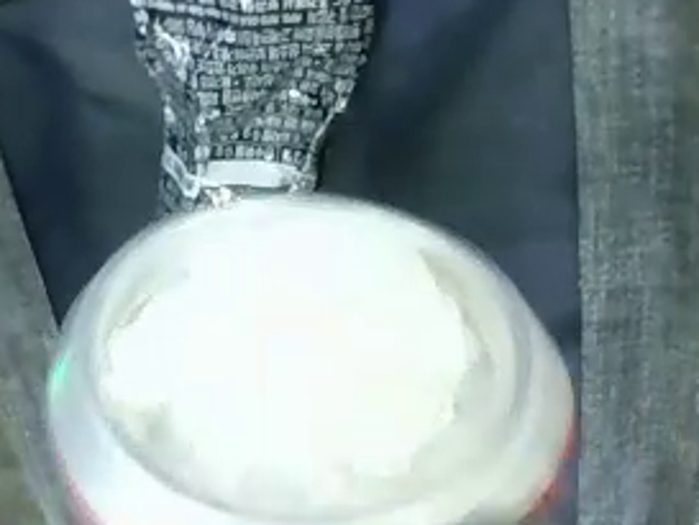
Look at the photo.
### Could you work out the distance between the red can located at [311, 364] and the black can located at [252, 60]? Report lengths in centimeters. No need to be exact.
That's roughly 10 centimeters.

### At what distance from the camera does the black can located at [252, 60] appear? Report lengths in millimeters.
Depth: 187 millimeters.

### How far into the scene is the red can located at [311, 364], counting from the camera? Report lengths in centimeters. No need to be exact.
It's about 11 centimeters away.

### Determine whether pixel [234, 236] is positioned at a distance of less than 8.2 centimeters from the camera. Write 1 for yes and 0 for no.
0

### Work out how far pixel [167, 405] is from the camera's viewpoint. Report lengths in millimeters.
The camera is 105 millimeters from pixel [167, 405].

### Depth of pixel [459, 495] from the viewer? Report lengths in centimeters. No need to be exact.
Approximately 10 centimeters.

